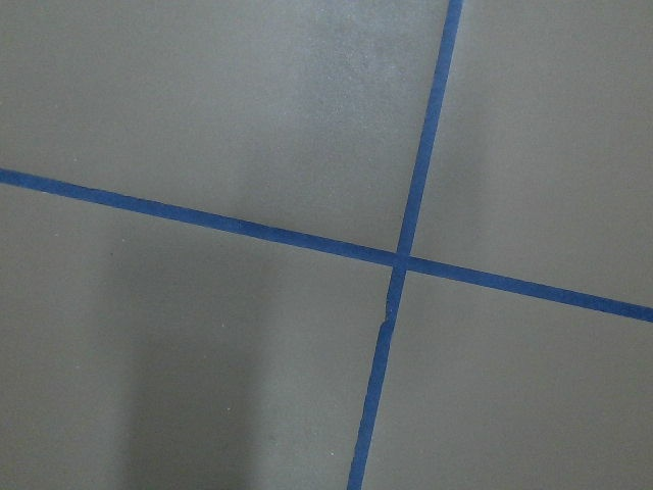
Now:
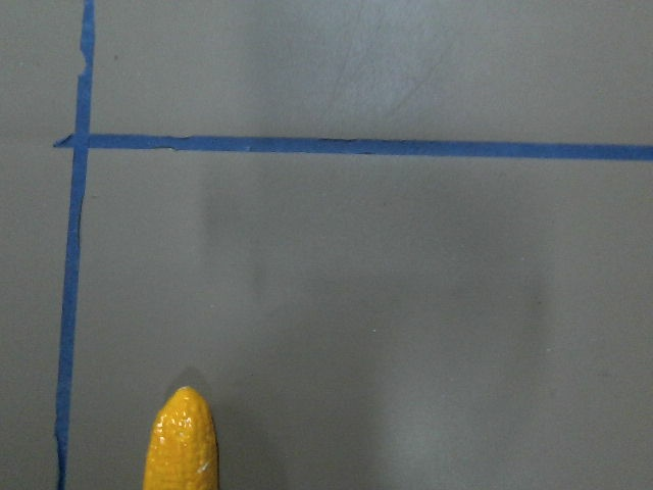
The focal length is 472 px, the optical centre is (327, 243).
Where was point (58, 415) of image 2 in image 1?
out of view
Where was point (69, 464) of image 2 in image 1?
out of view
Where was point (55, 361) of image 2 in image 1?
out of view
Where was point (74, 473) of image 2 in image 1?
out of view
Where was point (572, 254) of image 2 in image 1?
[264, 323]
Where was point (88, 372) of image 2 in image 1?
out of view
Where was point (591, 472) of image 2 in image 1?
out of view
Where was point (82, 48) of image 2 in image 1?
out of view
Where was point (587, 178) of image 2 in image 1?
[290, 258]
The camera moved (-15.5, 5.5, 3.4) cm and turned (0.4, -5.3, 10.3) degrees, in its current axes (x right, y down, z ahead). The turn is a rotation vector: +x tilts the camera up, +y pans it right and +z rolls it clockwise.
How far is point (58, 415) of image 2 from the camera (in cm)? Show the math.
Same point in image 1: out of view, so can't triangulate
Depth by eye ≈ 30.5 cm
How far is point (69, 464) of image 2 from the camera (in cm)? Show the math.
Same point in image 1: out of view, so can't triangulate
Depth by eye ≈ 30.3 cm
